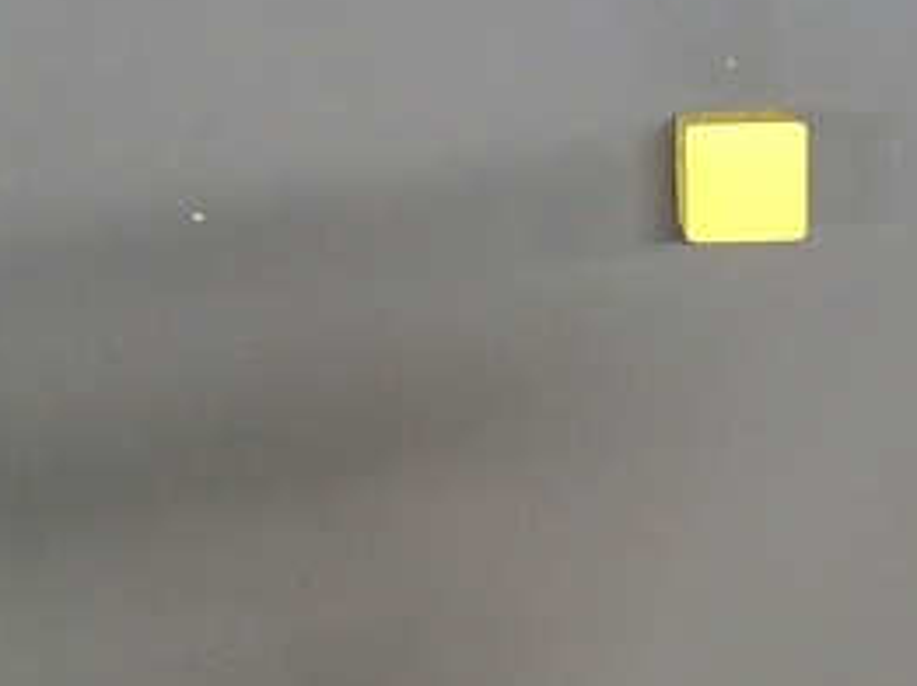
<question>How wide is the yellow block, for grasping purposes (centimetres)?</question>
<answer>5.2</answer>
